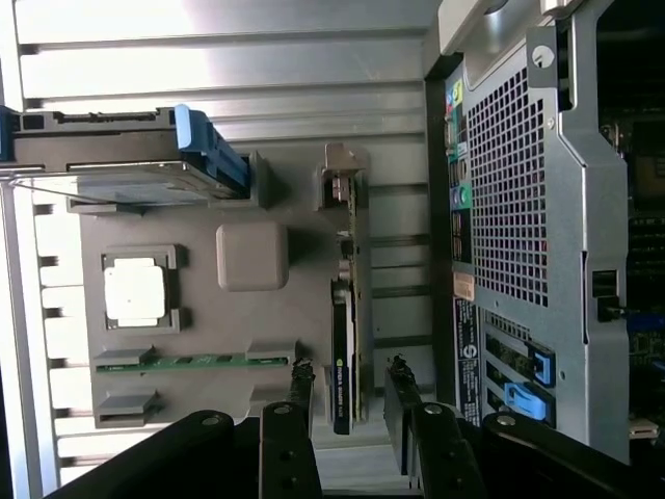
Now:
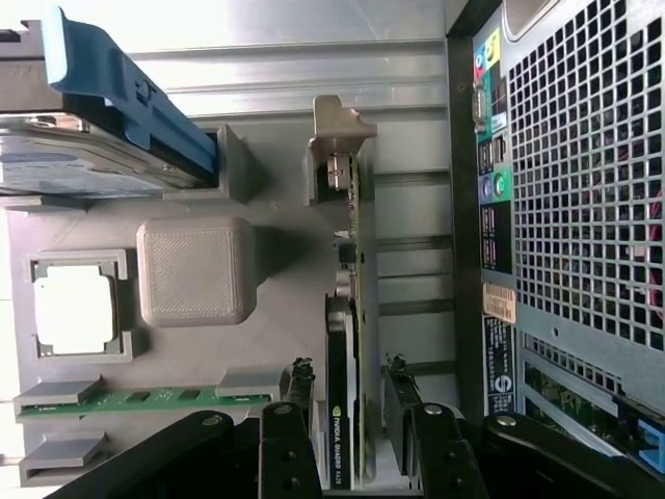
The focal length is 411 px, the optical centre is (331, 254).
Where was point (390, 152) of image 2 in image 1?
[381, 168]
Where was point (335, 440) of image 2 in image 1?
[338, 384]
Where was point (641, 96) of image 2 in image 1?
[535, 145]
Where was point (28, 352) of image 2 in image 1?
[98, 325]
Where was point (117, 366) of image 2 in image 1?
[167, 337]
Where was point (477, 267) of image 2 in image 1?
[449, 259]
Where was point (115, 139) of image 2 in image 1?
[200, 173]
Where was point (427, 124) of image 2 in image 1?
[410, 146]
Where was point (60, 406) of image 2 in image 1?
[125, 367]
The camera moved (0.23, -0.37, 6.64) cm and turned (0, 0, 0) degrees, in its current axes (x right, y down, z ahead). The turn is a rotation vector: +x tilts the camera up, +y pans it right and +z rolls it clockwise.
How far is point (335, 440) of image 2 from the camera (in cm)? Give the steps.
Same point in image 1: (338, 384)
Lens distortion: small
Corrected for the turn = (338, 384) rotated by (0, 0, 0) degrees = (338, 384)
Shift in y = 384 - 440 = -56 px
Pixels from centre = 384 - 254 = 130 px
Depth = (focal length × move down - pixels from centre × move ahead) / shift = (411 × (-0.37) - 130 × 6.64) / (-56) = (-152.07 - 863.2) / (-56) = -1015.27 / (-56) = 18.1 cm
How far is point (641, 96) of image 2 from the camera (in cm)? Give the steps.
Same point in image 1: (535, 145)
Lens distortion: small
Corrected for the turn = (535, 145) rotated by (0, 0, 0) degrees = (535, 145)
Shift in x = 535 - 641 = -106 px
Pixels from centre = 535 - 331 = 204 px
Depth = (focal length × move right - pixels from centre × move ahead) / shift = (411 × 0.23 - 204 × 6.64) / (-106) = (94.53 - 1354.56) / (-106) = -1260.03 / (-106) = 11.9 cm
